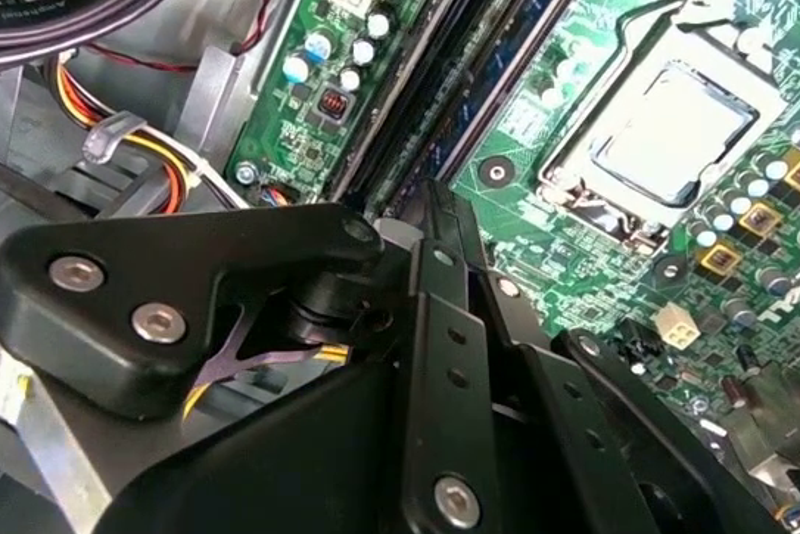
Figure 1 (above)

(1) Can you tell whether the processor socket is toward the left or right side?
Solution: right
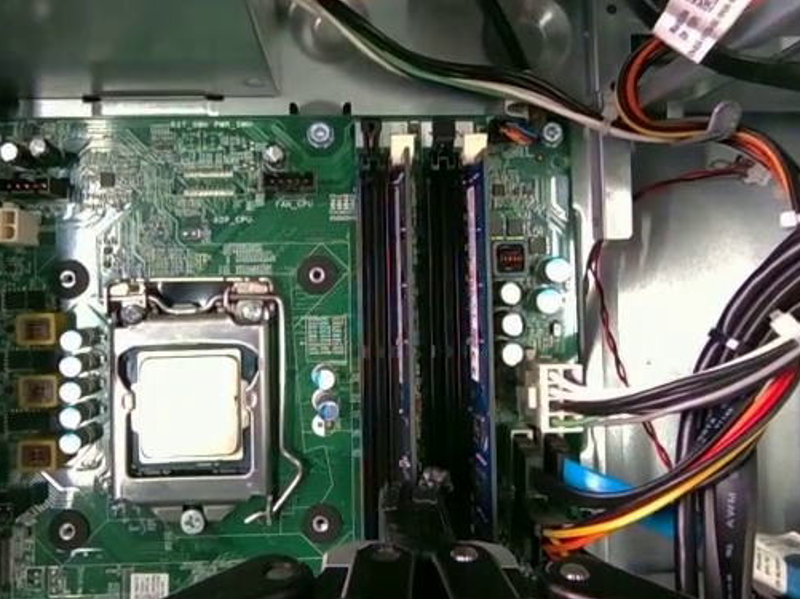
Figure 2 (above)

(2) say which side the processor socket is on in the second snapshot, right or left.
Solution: left
